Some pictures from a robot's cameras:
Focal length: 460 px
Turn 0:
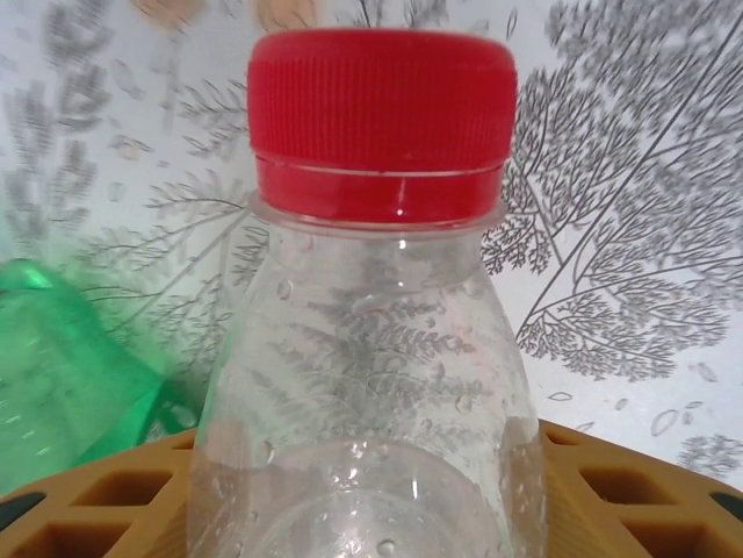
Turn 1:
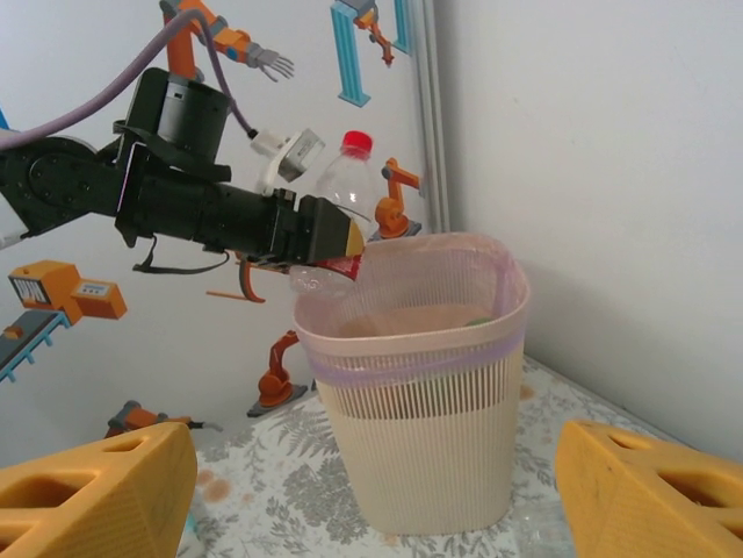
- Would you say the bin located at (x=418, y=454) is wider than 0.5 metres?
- No.
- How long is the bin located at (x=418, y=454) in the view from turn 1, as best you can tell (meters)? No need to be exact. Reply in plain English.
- Approximately 0.37 metres.
